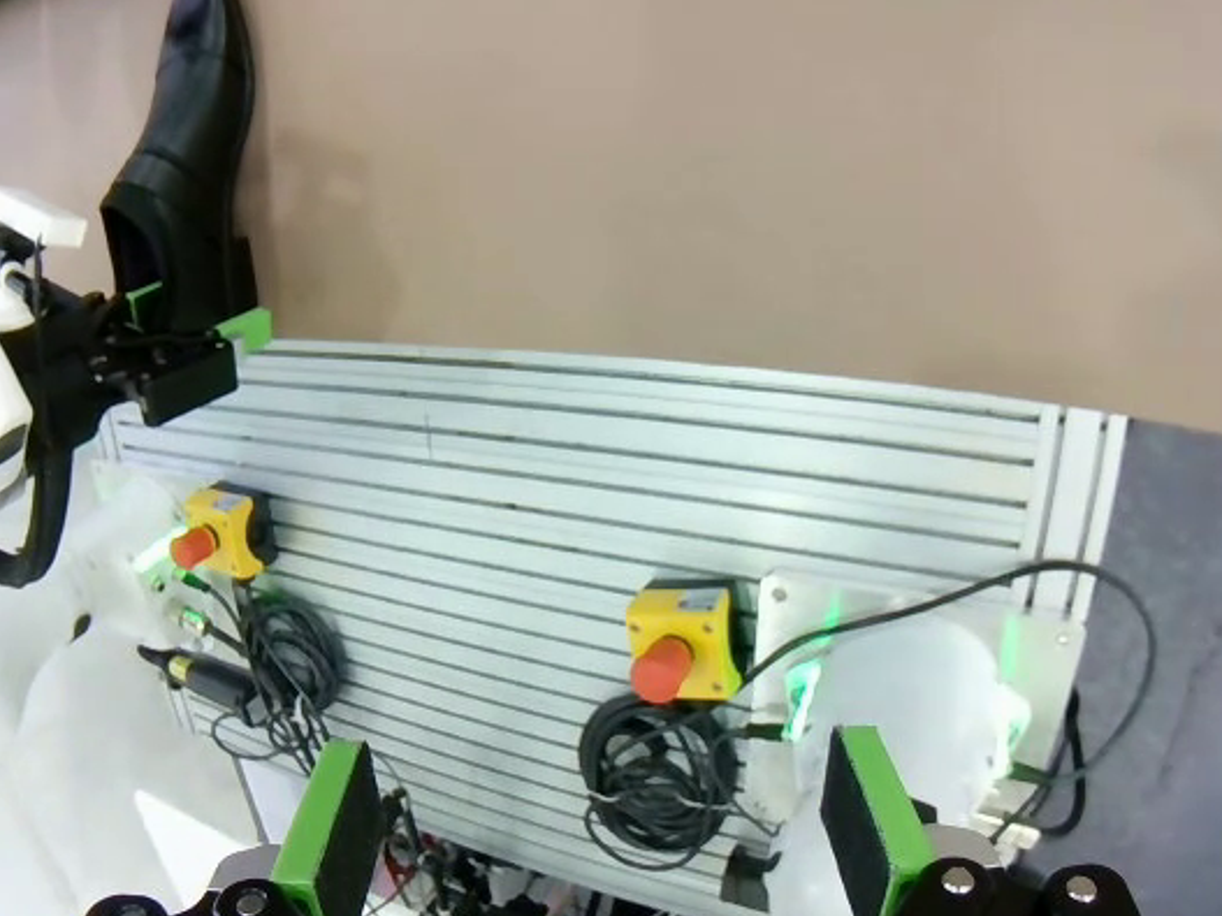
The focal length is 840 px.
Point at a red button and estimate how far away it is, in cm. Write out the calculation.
Pixel: (659, 675)
Endpoints: (639, 695), (688, 645)
Size in the image = √((688 − 639)² + (695 − 645)²) = 70 px
Real size ≈ 4.9 cm
Depth = focal length × real size / size in the image = 840 × 4.9 / 70 = 58.8 cm
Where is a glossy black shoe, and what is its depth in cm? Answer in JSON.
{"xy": [168, 205], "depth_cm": 43.9}
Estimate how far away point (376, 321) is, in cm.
50.6
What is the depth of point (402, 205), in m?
0.466
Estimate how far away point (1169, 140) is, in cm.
28.7
